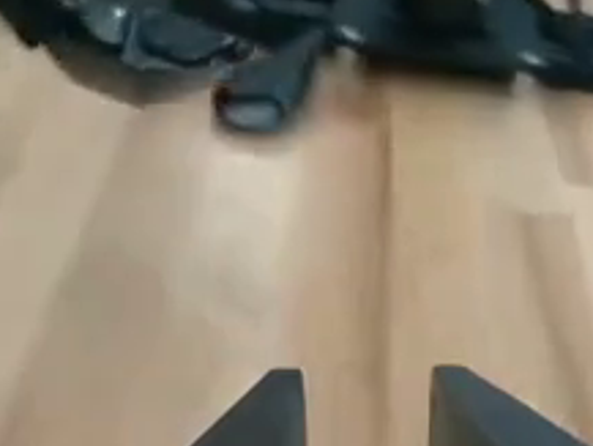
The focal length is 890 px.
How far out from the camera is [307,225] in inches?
16.45

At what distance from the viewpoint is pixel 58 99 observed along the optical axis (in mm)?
477

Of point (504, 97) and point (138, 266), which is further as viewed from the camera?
point (504, 97)

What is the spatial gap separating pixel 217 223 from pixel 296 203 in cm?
4.2

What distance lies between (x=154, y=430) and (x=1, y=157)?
183mm

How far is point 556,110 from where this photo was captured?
52.8cm

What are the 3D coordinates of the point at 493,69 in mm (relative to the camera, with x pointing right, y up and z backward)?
(116, 90, -528)

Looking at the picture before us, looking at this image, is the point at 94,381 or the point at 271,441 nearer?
the point at 271,441

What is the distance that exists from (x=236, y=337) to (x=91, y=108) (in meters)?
0.183

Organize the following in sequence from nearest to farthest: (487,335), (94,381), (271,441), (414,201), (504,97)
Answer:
(271,441)
(94,381)
(487,335)
(414,201)
(504,97)

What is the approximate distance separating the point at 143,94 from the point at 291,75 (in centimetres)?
15.6

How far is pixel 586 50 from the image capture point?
552 millimetres

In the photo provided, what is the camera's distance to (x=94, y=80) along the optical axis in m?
0.343

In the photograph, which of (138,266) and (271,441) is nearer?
(271,441)

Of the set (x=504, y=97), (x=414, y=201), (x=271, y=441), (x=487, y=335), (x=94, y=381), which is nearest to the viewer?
(x=271, y=441)

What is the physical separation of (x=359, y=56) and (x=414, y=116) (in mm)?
59

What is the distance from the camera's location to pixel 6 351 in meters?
0.336

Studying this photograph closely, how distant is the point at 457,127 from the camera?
0.502m

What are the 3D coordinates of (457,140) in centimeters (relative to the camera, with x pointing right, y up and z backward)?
(8.8, 4.5, -48.9)

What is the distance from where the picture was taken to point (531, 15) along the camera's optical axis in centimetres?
55.6

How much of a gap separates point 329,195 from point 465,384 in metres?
0.340

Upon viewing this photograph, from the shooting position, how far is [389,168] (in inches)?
18.20

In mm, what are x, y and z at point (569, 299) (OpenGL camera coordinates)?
(122, -34, -396)
